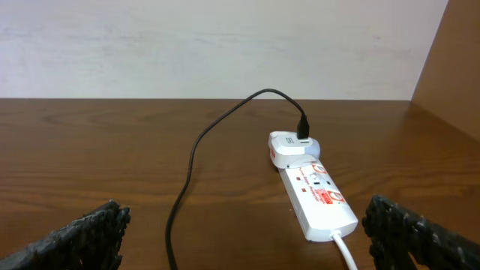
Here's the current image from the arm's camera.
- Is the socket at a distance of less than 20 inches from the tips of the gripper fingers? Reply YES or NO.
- YES
